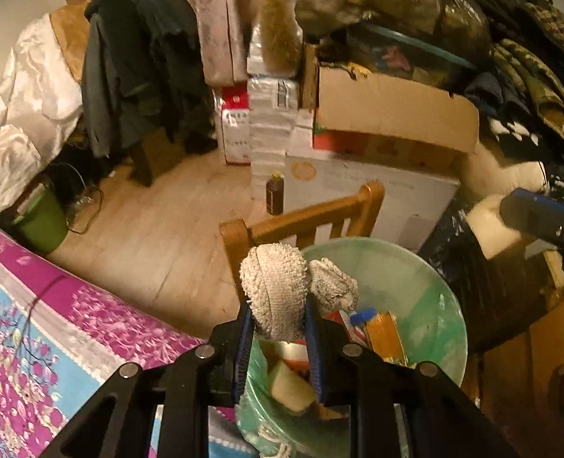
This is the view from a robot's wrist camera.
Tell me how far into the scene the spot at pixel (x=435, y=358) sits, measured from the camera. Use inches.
9.3 inches
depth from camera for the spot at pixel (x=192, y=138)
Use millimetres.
1337 millimetres
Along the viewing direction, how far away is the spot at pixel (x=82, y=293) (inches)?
10.4 inches
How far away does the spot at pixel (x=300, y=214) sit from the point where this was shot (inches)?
13.2 inches
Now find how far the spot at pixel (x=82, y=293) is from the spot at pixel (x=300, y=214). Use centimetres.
33.1 centimetres
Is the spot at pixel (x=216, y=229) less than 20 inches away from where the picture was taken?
no
